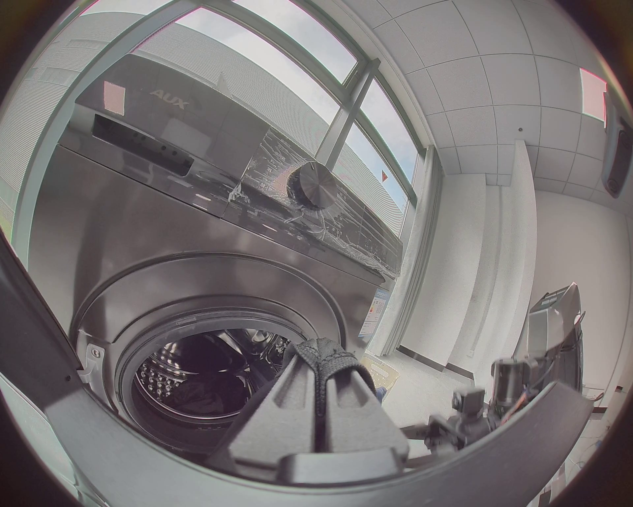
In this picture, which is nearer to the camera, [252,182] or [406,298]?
[252,182]

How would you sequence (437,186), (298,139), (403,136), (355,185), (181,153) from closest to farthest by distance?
1. (181,153)
2. (298,139)
3. (355,185)
4. (403,136)
5. (437,186)

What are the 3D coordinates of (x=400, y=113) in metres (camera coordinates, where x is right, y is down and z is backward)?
(0.995, -1.661, -1.552)

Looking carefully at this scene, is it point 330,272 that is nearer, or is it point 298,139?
point 330,272

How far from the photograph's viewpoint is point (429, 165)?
6.349ft

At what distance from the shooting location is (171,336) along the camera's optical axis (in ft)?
0.444

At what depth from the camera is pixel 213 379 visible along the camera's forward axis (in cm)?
36.8

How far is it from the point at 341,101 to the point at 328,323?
5.236 ft

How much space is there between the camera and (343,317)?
0.291 meters

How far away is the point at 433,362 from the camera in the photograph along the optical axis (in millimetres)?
1735

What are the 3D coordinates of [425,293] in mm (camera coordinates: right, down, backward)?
(1512, 557, -2100)

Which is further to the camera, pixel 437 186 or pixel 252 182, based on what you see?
pixel 437 186

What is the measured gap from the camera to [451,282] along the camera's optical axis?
1.903m

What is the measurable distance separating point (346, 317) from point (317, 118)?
135.7 centimetres

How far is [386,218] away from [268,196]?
6.070 ft

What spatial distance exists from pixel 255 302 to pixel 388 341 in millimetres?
1991

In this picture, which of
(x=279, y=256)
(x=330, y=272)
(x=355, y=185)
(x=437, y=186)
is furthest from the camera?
(x=437, y=186)

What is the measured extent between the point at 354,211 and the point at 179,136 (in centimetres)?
23.9

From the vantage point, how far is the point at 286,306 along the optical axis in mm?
225

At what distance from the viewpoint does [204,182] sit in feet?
0.434

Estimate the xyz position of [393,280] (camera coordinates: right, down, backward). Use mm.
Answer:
(179, 64, -377)

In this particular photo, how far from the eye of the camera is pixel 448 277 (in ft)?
6.388

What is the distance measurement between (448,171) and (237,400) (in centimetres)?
351.0
